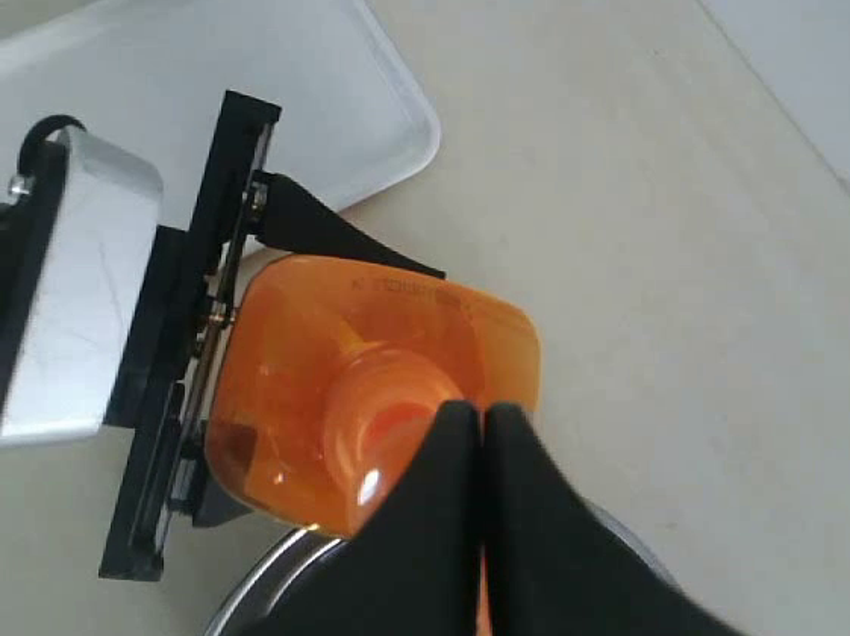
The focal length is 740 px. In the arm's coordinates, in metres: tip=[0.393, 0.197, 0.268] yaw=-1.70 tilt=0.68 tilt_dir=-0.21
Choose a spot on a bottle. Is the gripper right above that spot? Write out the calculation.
Bottle: pixel (303, 382)
Going straight down, the gripper lands at: (435, 495)
Error right in the picture ≈ -0.043 m
Error up in the picture ≈ 0.026 m
Picture right, in the arm's axes = (cos(yaw), sin(yaw)) = (cos(-1.70), sin(-1.70)) = (-0.129, -0.992)
Picture up, in the arm's axes = (-sin(yaw), cos(yaw)) = (0.992, -0.129)
Move = error right · picture right + error up · picture up = -0.043 · (-0.129, -0.992) + 0.026 · (0.992, -0.129) = (0.031, 0.039) m
Goal = tip + move = (0.393, 0.197) + (0.031, 0.039) = (0.424, 0.236) m
Length of the move = √(0.031² + 0.039²) = 0.050 m
Lined up (within 0.02 m)? 0.050 ≥ 0.02, so no
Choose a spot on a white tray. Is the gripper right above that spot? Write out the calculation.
White tray: pixel (197, 64)
Going straight down, the gripper lands at: (435, 495)
Error right in the picture ≈ -0.147 m
Error up in the picture ≈ 0.241 m
Picture right, in the arm's axes = (cos(yaw), sin(yaw)) = (cos(-1.70), sin(-1.70)) = (-0.129, -0.992)
Picture up, in the arm's axes = (-sin(yaw), cos(yaw)) = (0.992, -0.129)
Move = error right · picture right + error up · picture up = -0.147 · (-0.129, -0.992) + 0.241 · (0.992, -0.129) = (0.258, 0.115) m
Goal = tip + move = (0.393, 0.197) + (0.258, 0.115) = (0.651, 0.312) m
Length of the move = √(0.258² + 0.115²) = 0.282 m
Lined up (within 0.02 m)? 0.282 ≥ 0.02, so no
